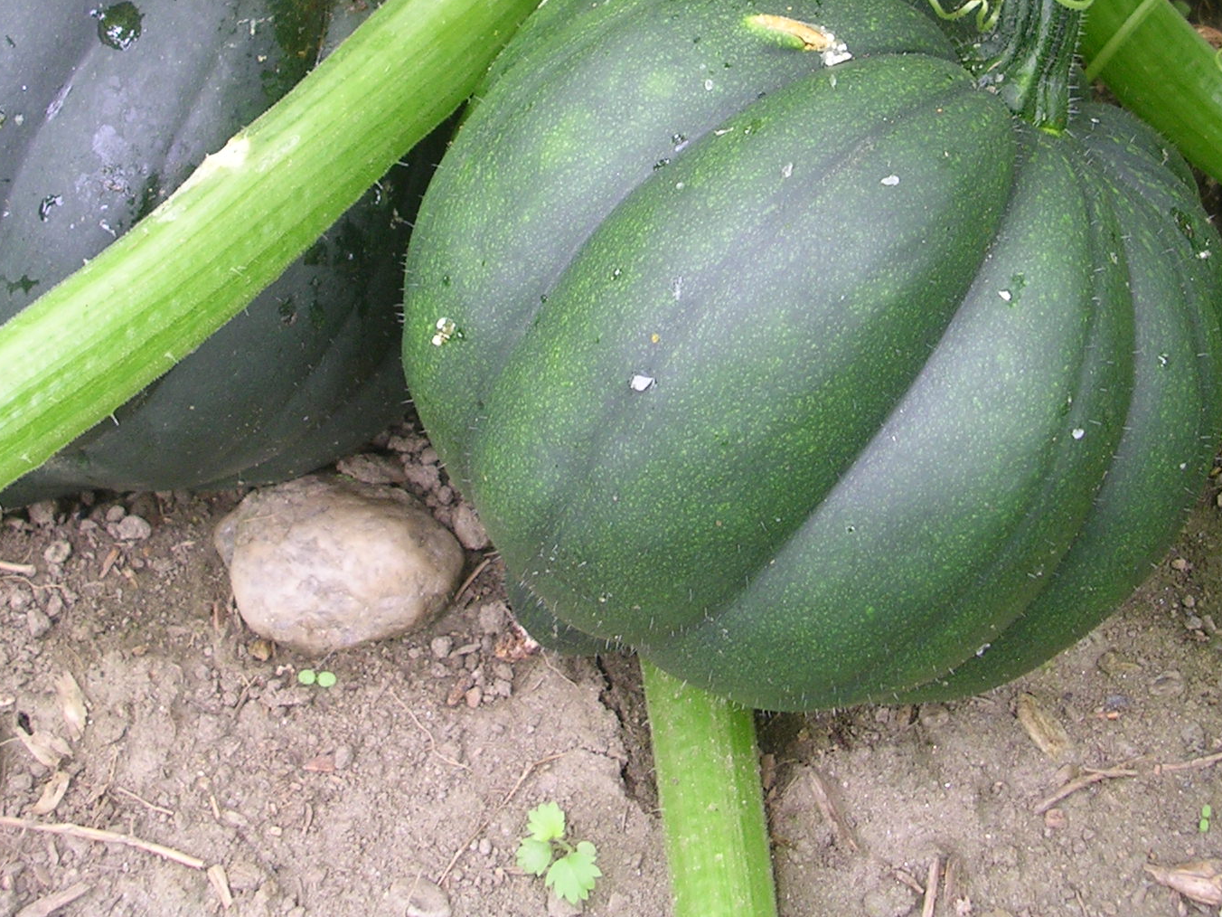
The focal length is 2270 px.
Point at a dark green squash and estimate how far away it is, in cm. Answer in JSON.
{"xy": [819, 303], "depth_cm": 32.2}
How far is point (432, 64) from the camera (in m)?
0.377
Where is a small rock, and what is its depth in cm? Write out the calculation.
Location: (335, 563)
Edges: (219, 553), (459, 573)
Apparent span = sqrt((459 - 219)**2 + (573 - 553)**2) = 241 px
Real span ~ 4.5 cm
Depth = focal length * real span / apparent span = 2270 * 4.5 / 241 = 42.4 cm
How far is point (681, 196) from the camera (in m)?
0.331
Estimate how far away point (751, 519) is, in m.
0.330
